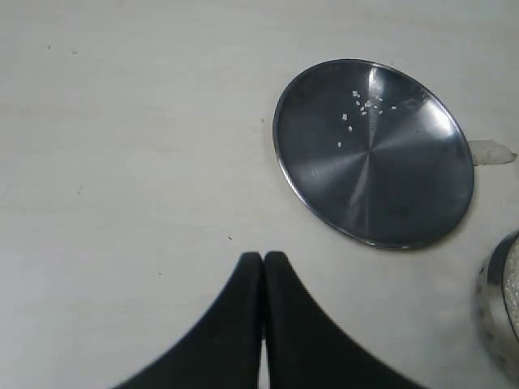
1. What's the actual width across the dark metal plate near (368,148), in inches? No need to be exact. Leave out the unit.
8
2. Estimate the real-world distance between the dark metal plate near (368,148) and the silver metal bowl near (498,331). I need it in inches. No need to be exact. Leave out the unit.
7
